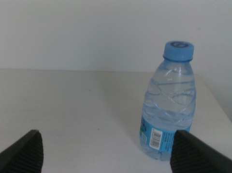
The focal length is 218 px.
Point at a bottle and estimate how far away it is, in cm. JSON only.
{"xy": [169, 110], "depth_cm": 26.3}
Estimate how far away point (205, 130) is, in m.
0.36
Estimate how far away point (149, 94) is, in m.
0.28
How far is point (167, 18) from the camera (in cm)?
48.4
